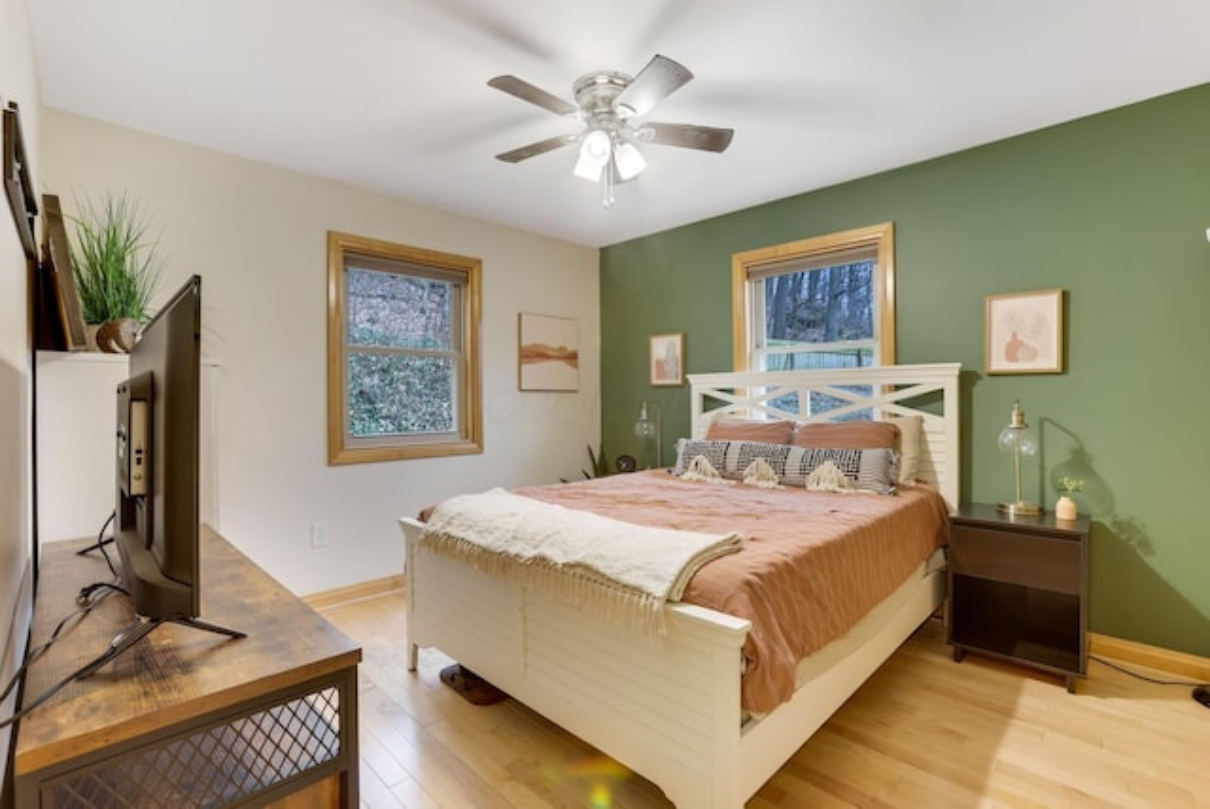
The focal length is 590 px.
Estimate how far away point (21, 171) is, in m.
1.375
